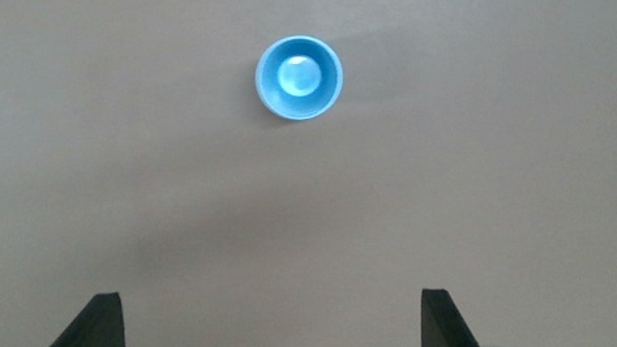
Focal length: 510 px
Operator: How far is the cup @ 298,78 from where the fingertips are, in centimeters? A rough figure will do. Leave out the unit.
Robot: 42
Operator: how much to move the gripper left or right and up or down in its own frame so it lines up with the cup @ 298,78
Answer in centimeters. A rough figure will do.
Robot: right by 1 and up by 5
